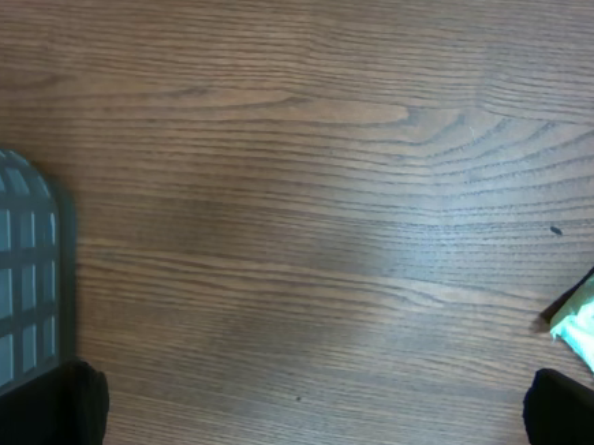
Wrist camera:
Operator: Tell me if the surface at (x=295, y=60) is beyond 70 cm from the camera.
Robot: no
Operator: Judging from the image, how far is the surface at (x=571, y=40) from the surface at (x=295, y=60), in cm?
Robot: 19.3 cm or so.
Operator: Range to the surface at (x=67, y=75), in cm?
Robot: 34.2 cm.
Operator: Tell me how far it is between the surface at (x=67, y=75) and the surface at (x=488, y=359). [cm]
Robot: That's roughly 37.5 cm.
Operator: From where this photo was taken, how far away is the surface at (x=105, y=79), in cm?
Robot: The surface at (x=105, y=79) sits about 33.9 cm away.
Operator: From the camera, how far is the surface at (x=488, y=359), in cm?
Robot: Depth: 30.8 cm.
Operator: Estimate the distance between the camera and the surface at (x=571, y=40). [cm]
Robot: 30.2 cm.
Operator: Between the surface at (x=120, y=103) and the surface at (x=105, y=79), what's the distance, in cm?
Robot: ~2.1 cm
